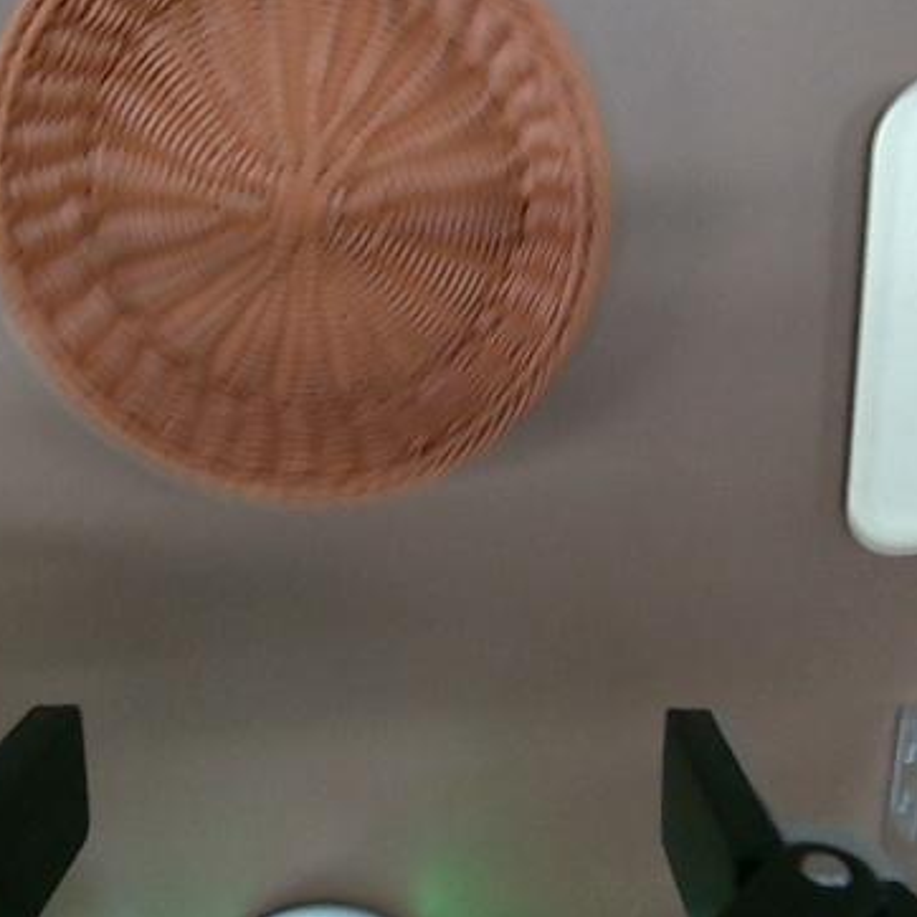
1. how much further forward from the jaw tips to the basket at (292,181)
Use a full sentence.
Looking down the gripper's axis, the fingertips are behind the basket at (292,181) by 13.8 in.
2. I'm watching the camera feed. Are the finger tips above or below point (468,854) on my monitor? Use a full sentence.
The finger tips appear above point (468,854) in the image.
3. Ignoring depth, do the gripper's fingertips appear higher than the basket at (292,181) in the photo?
No.
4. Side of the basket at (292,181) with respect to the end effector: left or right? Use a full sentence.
To reach the basket at (292,181), the hand has to go left.
